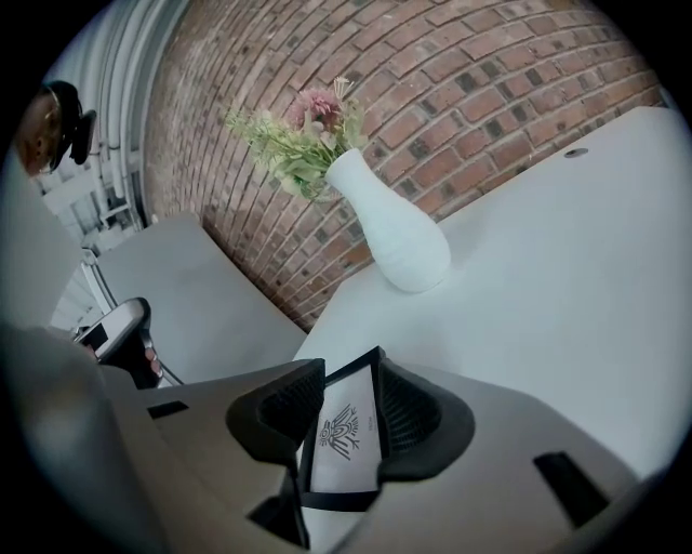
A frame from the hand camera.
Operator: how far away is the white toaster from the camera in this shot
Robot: No white toaster in view.
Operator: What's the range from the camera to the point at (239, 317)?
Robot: 61.0 centimeters.
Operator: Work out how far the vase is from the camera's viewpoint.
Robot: 19.7 centimeters.
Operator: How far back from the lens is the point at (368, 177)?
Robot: 18.9 centimeters.
